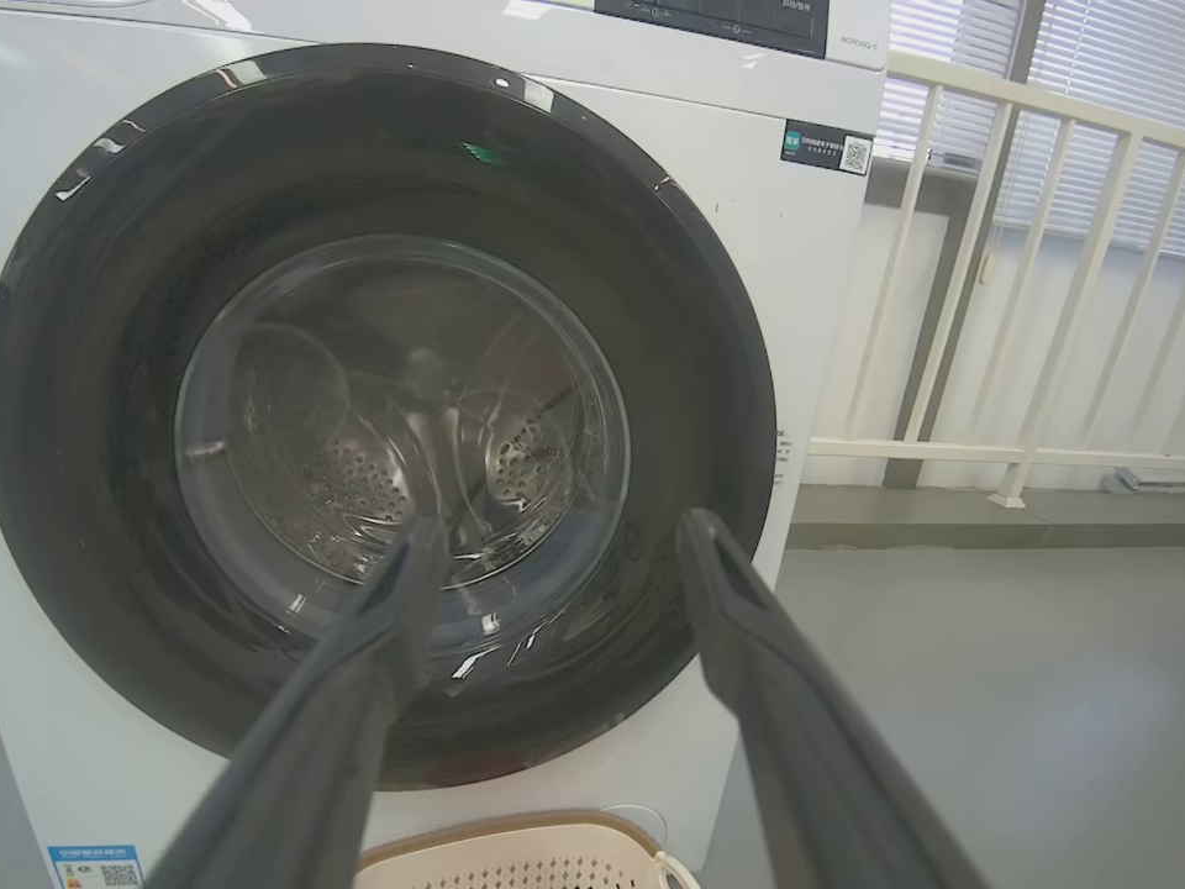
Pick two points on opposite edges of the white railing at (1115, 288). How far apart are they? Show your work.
Real span ≈ 85.7 cm
Opposite edges: (1078, 466), (1151, 121)
Span in the image = √((1151 − 1078)² + (466 − 121)²) = 353 px
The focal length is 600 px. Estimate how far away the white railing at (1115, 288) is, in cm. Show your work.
Distance = focal length × real span / span in the image = 600 × 85.7 / 353 = 145.7 cm
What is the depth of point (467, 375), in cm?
42.4
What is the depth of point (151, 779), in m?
0.442
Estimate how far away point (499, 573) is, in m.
0.478
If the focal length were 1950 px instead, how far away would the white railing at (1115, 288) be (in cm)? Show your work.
Distance = focal length × real span / span in the image = 1950 × 85.7 / 353 = 473.4 cm
